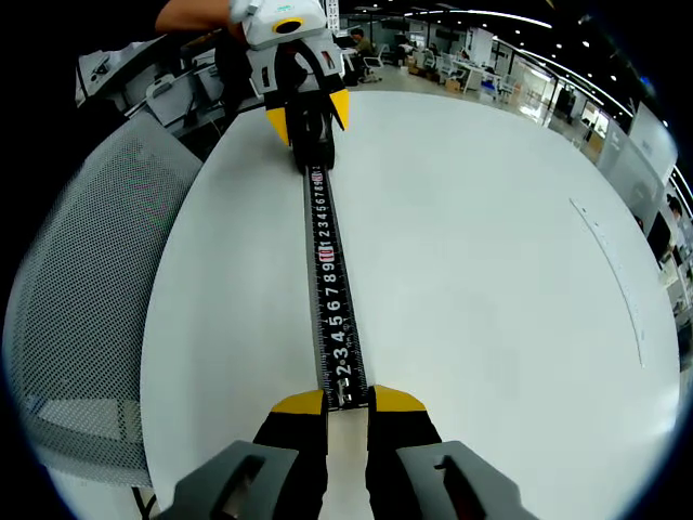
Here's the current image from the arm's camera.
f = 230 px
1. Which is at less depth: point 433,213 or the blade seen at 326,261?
the blade seen at 326,261
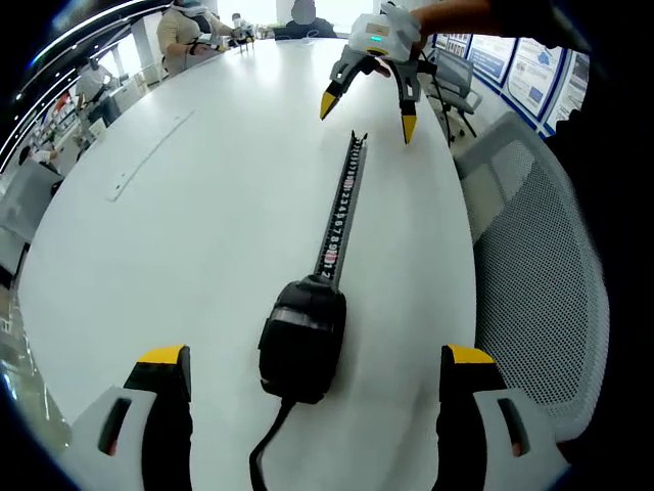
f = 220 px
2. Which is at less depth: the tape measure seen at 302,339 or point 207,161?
the tape measure seen at 302,339
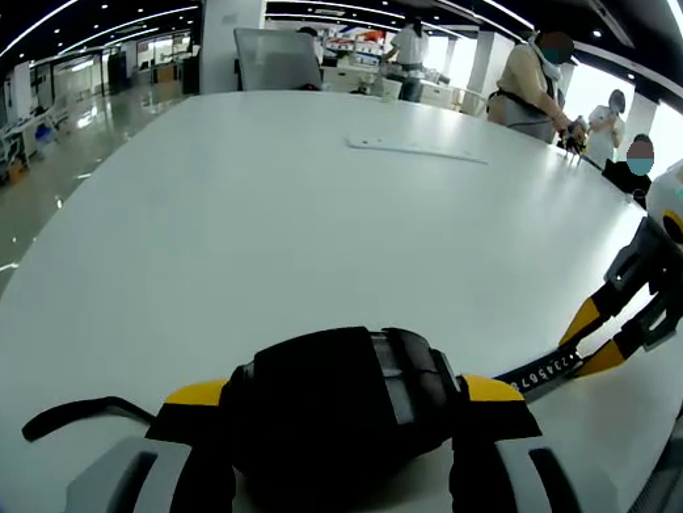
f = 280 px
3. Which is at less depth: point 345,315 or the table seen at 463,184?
point 345,315
